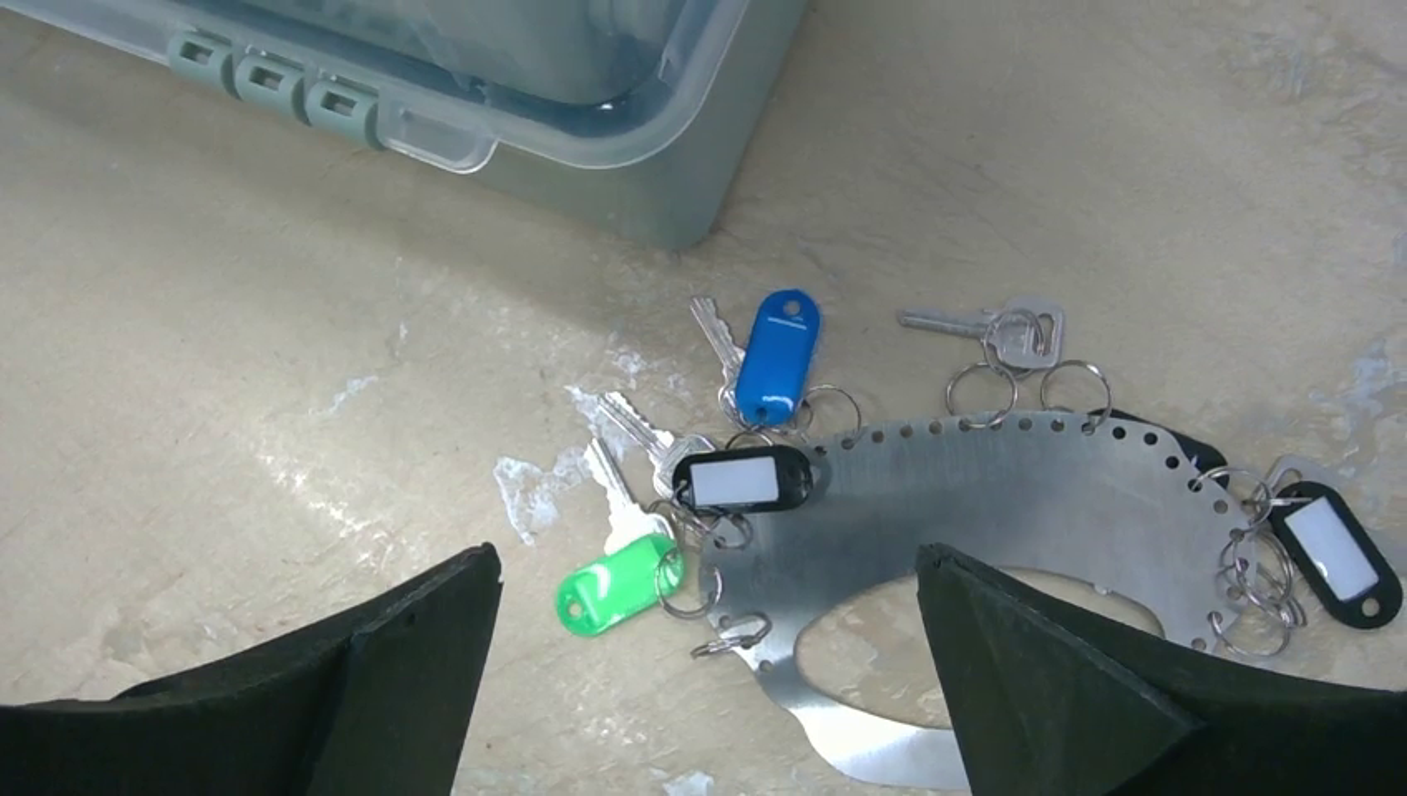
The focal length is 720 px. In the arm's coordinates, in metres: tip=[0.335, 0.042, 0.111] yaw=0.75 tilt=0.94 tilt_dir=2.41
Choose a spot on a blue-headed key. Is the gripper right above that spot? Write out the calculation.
Blue-headed key: pixel (783, 335)
Where the gripper would land: (746, 519)
Offset right in the picture ≈ 0.013 m
Offset up in the picture ≈ 0.063 m
Picture right, in the arm's axes = (cos(yaw), sin(yaw)) = (cos(0.75), sin(0.75)) = (0.732, 0.682)
Picture up, in the arm's axes = (-sin(yaw), cos(yaw)) = (-0.682, 0.732)
Move = offset right × picture right + offset up × picture up = 0.013 × (0.732, 0.682) + 0.063 × (-0.682, 0.732) = (-0.033, 0.055) m
Goal = tip + move = (0.335, 0.042) + (-0.033, 0.055) = (0.302, 0.097) m
Length of the move = √((-0.033)² + 0.055²) = 0.064 m
Lined up (within 0.02 m)? 0.064 ≥ 0.02, so no
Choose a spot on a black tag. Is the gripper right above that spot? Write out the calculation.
Black tag: pixel (749, 480)
Where the gripper would land: (746, 519)
Offset right in the picture ≈ 0.002 m
Offset up in the picture ≈ 0.014 m
Picture right, in the arm's axes = (cos(yaw), sin(yaw)) = (cos(0.75), sin(0.75)) = (0.732, 0.682)
Picture up, in the arm's axes = (-sin(yaw), cos(yaw)) = (-0.682, 0.732)
Move = offset right × picture right + offset up × picture up = 0.002 × (0.732, 0.682) + 0.014 × (-0.682, 0.732) = (-0.008, 0.012) m
Goal = tip + move = (0.335, 0.042) + (-0.008, 0.012) = (0.327, 0.054) m
Length of the move = √((-0.008)² + 0.012²) = 0.014 m
Lined up (within 0.02 m)? 0.014 < 0.02, so yes
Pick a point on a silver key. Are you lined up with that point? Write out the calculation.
Silver key: pixel (666, 448)
Where the gripper would land: (746, 519)
Offset right in the picture ≈ -0.028 m
Offset up in the picture ≈ 0.025 m
Picture right, in the arm's axes = (cos(yaw), sin(yaw)) = (cos(0.75), sin(0.75)) = (0.732, 0.682)
Picture up, in the arm's axes = (-sin(yaw), cos(yaw)) = (-0.682, 0.732)
Move = offset right × picture right + offset up × picture up = -0.028 × (0.732, 0.682) + 0.025 × (-0.682, 0.732) = (-0.038, -0.001) m
Goal = tip + move = (0.335, 0.042) + (-0.038, -0.001) = (0.297, 0.041) m
Length of the move = √((-0.038)² + (-0.001)²) = 0.038 m
Lined up (within 0.02 m)? 0.038 ≥ 0.02, so no
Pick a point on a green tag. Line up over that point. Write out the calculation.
Green tag: pixel (608, 592)
Where the gripper would land: (746, 519)
Offset right in the picture ≈ -0.047 m
Offset up in the picture ≈ -0.024 m
Picture right, in the arm's axes = (cos(yaw), sin(yaw)) = (cos(0.75), sin(0.75)) = (0.732, 0.682)
Picture up, in the arm's axes = (-sin(yaw), cos(yaw)) = (-0.682, 0.732)
Move = offset right × picture right + offset up × picture up = -0.047 × (0.732, 0.682) + (-0.024) × (-0.682, 0.732) = (-0.018, -0.050) m
Goal = tip + move = (0.335, 0.042) + (-0.018, -0.050) = (0.317, -0.008) m
Length of the move = √((-0.018)² + (-0.050)²) = 0.053 m
Lined up before the move (within 0.02 m)? 0.053 ≥ 0.02, so no
